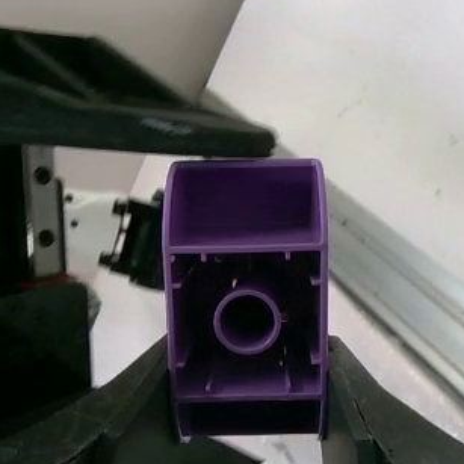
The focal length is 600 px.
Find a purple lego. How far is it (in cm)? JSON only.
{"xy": [244, 227], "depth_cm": 12.3}
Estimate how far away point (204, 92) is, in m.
0.753
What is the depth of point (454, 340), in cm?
42.7
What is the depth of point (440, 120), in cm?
46.1
